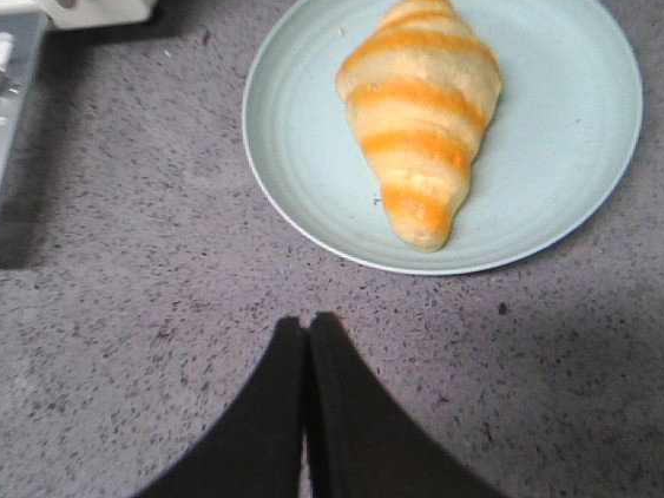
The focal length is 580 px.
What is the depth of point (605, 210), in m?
0.283
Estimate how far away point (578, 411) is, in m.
0.249
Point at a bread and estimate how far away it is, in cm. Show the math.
Pixel: (421, 109)
Endpoints: (360, 146), (501, 88)
Span in the image = √((501 - 360)² + (146 - 88)²) = 152 px
Actual span ≈ 7.7 cm
Distance = focal length × actual span / span in the image = 580 × 7.7 / 152 = 29.4 cm
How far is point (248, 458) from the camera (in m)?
0.068
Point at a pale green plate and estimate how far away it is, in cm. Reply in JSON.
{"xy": [558, 191], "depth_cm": 28.4}
